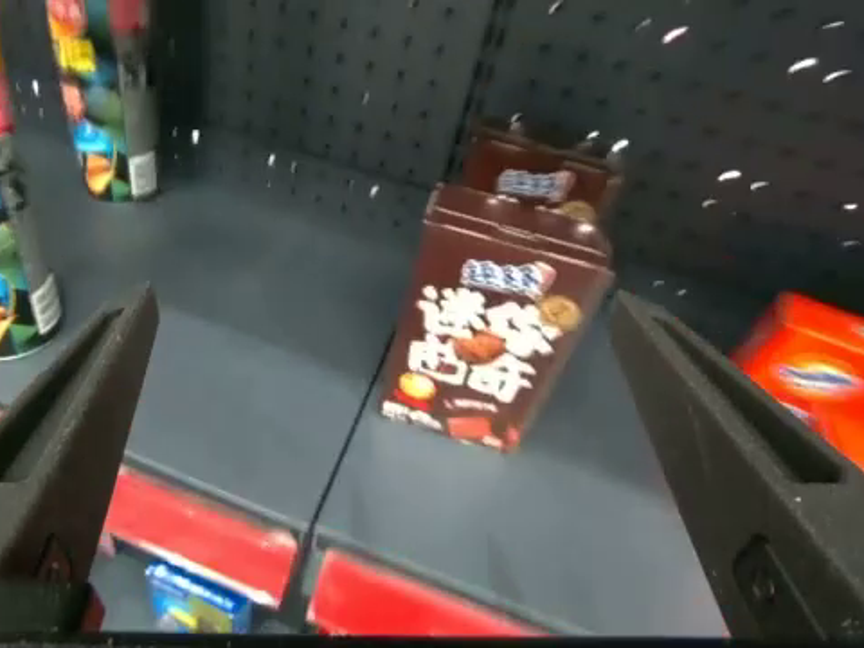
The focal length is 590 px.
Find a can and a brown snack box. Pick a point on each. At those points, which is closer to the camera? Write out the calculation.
Can: pixel (98, 27), depth ≈ 36.9 cm
Brown snack box: pixel (513, 263), depth ≈ 26.6 cm
Compare the depths: 26.6 < 36.9
Closer: brown snack box
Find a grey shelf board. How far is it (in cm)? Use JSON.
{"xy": [278, 285], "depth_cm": 43.6}
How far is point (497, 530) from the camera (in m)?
0.318
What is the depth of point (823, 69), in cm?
32.4
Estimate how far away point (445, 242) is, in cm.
27.0
